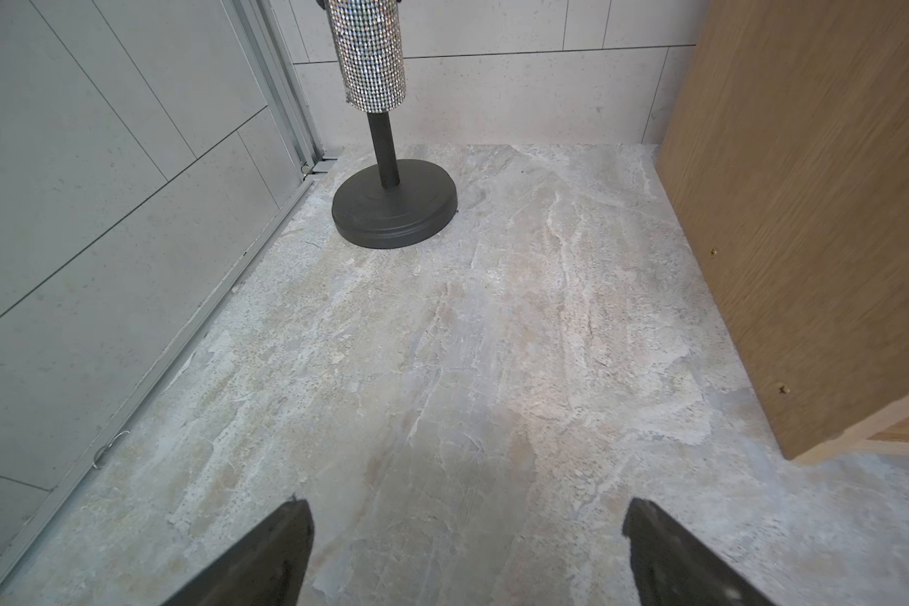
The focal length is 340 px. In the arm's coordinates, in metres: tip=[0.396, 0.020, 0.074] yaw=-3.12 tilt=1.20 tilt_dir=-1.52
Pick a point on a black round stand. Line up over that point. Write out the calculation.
Black round stand: pixel (393, 203)
Going straight down, the gripper lands at: (485, 551)
Offset right in the image ≈ -0.071 m
Offset up in the image ≈ 0.234 m
Image right, in the arm's axes = (cos(yaw), sin(yaw)) = (cos(-3.12), sin(-3.12)) = (-1.000, -0.022)
Image up, in the arm's axes = (-sin(yaw), cos(yaw)) = (0.022, -1.000)
Move = offset right × image right + offset up × image up = -0.071 × (-1.000, -0.022) + 0.234 × (0.022, -1.000) = (0.076, -0.232) m
Goal = tip + move = (0.396, 0.020) + (0.076, -0.232) = (0.472, -0.212) m
Length of the move = √(0.076² + (-0.232)²) = 0.244 m
Already lined up (within 0.02 m)? 0.244 ≥ 0.02, so no
